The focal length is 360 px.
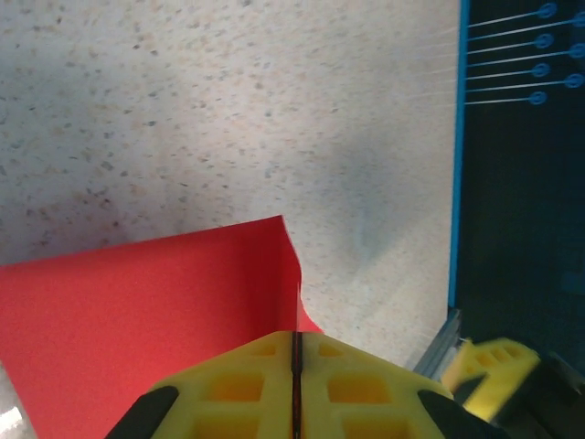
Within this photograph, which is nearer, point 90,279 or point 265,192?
point 90,279

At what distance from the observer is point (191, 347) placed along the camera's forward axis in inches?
7.39

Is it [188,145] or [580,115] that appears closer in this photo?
[188,145]

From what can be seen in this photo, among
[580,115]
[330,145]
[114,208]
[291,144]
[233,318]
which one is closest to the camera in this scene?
[114,208]

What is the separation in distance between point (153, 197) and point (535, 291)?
24.85 inches

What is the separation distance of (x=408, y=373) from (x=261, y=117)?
0.178 metres

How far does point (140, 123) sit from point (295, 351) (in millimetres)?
128

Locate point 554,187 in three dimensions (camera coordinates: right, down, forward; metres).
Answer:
(0.389, -0.046, 0.523)

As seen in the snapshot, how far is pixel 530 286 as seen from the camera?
578 mm

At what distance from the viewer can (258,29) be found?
0.204m

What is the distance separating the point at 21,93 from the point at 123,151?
4.0cm

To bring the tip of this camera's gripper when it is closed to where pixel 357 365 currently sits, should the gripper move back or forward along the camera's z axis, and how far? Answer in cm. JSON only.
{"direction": "back", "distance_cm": 2.3}

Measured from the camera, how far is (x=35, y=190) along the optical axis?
0.130 meters

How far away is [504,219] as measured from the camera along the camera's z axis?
57.6 centimetres

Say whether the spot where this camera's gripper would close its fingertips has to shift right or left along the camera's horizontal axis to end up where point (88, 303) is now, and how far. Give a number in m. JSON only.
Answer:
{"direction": "left", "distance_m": 0.086}

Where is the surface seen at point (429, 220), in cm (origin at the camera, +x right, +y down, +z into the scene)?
(18.1, 0.3, 47.0)

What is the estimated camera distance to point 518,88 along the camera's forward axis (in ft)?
1.696

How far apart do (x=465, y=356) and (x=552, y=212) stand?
17.05 inches

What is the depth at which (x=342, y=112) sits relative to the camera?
0.282m

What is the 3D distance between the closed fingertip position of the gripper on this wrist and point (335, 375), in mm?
27

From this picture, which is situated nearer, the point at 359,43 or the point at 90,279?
the point at 90,279

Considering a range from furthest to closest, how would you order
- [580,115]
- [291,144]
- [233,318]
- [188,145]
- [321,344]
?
1. [580,115]
2. [291,144]
3. [233,318]
4. [188,145]
5. [321,344]

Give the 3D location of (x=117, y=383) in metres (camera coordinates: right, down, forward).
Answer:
(-0.080, 0.075, 0.161)

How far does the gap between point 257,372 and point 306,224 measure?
197 millimetres

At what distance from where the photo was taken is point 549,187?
1.726 ft

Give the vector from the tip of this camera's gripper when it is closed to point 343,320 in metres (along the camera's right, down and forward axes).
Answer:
(0.045, 0.058, 0.230)

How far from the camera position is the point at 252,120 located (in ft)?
0.688
